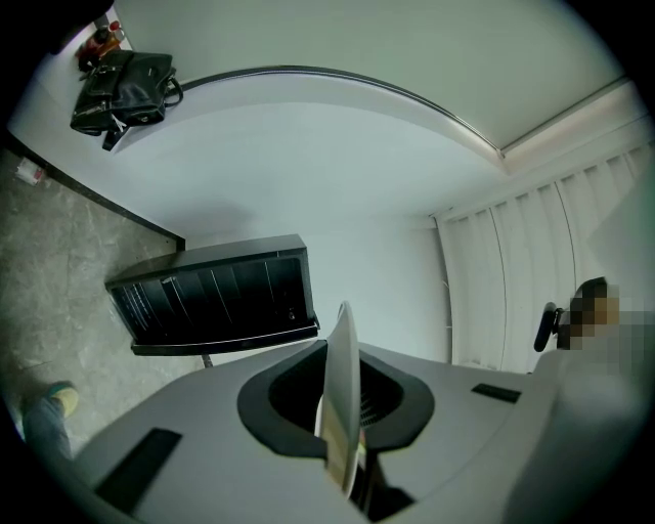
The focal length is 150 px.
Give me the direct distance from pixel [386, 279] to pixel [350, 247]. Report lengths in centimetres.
About 49.6 cm.
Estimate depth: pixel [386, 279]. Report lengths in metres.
About 1.501 m.
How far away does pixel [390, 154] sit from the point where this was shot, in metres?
About 0.616 m.
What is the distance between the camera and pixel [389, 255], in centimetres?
About 154.1 cm.
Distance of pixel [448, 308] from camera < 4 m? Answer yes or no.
Yes.
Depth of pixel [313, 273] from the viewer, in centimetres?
About 134.5 cm.
